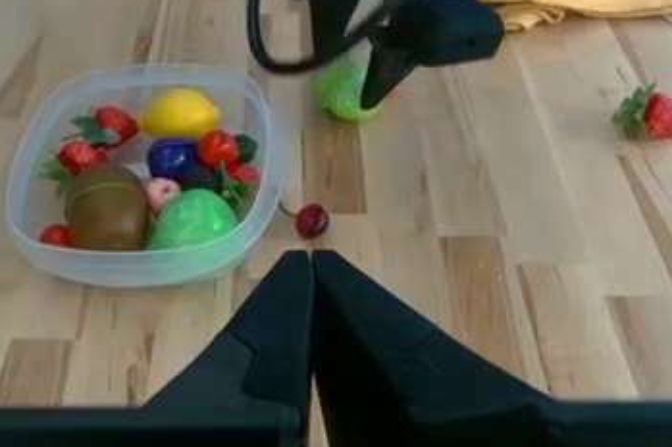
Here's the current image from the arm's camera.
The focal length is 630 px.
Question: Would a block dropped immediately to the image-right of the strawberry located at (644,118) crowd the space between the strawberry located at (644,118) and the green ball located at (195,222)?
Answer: no

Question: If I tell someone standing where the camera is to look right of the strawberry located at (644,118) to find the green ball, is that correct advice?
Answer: no

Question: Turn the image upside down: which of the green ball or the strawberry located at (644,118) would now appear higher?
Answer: the green ball

